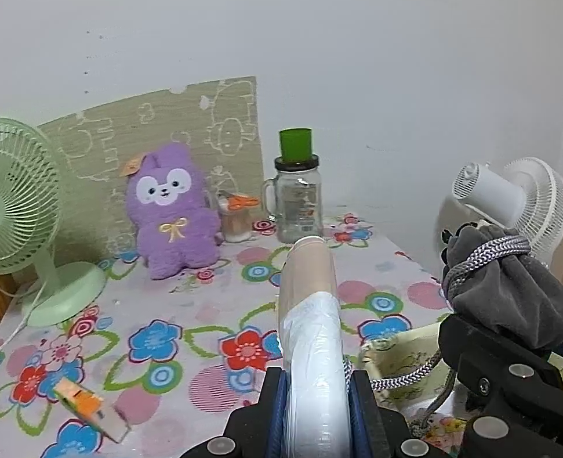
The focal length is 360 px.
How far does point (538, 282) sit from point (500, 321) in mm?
24

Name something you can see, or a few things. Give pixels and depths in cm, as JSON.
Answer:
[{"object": "plastic-wrapped roll", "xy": [312, 345], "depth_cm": 11.3}]

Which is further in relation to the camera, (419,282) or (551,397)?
(419,282)

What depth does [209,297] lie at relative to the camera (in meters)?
0.488

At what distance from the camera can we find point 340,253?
0.563 meters

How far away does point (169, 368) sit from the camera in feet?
1.203

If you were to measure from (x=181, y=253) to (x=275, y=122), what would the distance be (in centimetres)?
30.2

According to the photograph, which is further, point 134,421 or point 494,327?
point 134,421

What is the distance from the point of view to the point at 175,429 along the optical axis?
0.953 feet

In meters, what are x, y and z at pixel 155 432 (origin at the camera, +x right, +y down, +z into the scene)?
(-0.127, 0.189, 0.287)

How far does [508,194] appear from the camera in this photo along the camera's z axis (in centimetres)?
66.3

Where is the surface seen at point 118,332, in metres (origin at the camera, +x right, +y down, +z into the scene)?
(-0.224, 0.131, 0.435)

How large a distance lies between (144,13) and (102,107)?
0.182m

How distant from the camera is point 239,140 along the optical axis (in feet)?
2.150

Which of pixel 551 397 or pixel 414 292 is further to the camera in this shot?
pixel 414 292

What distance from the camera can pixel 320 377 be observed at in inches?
4.06

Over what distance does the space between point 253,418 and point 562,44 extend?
1274 mm

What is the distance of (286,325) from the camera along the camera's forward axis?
0.127 metres
